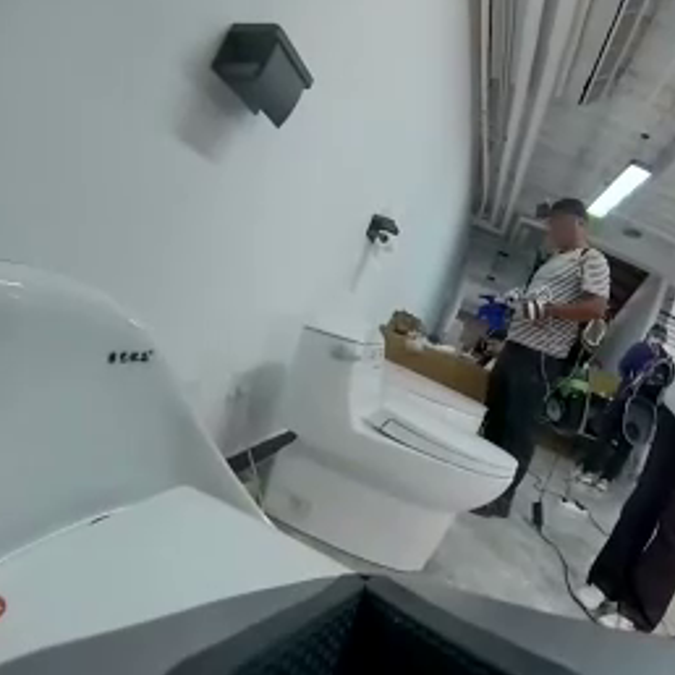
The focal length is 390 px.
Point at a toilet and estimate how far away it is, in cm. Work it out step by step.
Position in the image: (378, 474)
Endpoints: (285, 387), (443, 533)
Size in pixels = sqrt((443 - 285)**2 + (533 - 387)**2) = 215 px
Real size ~ 66.2 cm
Depth = focal length * real size / size in pixels = 390 * 66.2 / 215 = 120.1 cm
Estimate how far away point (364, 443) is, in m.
1.108
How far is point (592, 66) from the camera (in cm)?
202.8
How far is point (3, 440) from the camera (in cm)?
22.8
